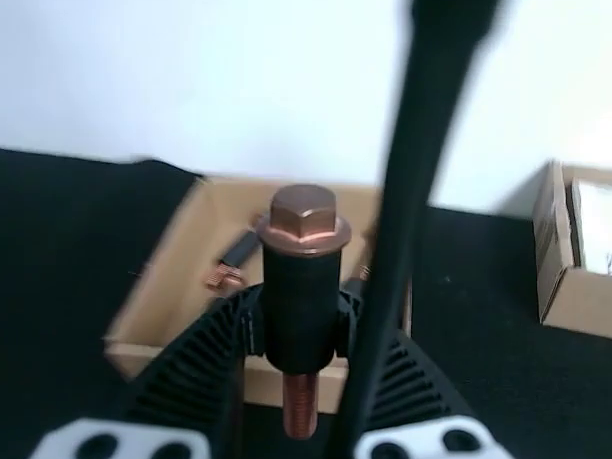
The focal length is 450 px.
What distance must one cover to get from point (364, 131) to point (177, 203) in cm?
16.5

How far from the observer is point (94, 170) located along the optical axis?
426mm

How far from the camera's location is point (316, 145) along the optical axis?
0.36m

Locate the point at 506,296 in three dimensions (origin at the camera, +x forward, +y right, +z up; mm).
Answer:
(297, 130, -44)

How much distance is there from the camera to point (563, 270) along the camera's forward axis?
25.8 centimetres

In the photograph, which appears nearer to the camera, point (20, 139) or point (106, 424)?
point (106, 424)

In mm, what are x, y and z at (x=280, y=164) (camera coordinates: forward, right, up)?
(381, -21, 55)

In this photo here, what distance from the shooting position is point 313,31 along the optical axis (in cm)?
29.8

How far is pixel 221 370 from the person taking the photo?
0.312 ft

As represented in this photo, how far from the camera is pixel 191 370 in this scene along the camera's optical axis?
0.09m

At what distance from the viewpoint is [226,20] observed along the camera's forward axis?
1.010 feet

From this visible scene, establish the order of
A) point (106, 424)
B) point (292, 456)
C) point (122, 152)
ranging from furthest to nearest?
point (122, 152) → point (292, 456) → point (106, 424)

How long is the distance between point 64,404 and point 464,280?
0.862 feet

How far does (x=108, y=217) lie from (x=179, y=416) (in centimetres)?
32.2

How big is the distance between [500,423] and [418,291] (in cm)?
9.6

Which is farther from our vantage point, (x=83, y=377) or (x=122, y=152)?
(x=122, y=152)

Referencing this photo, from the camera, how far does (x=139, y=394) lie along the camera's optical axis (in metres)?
0.09

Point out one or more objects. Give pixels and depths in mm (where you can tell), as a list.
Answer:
- copper bolt (309,218): 99 mm
- black sleeve (301,293): 107 mm
- black cable (431,142)
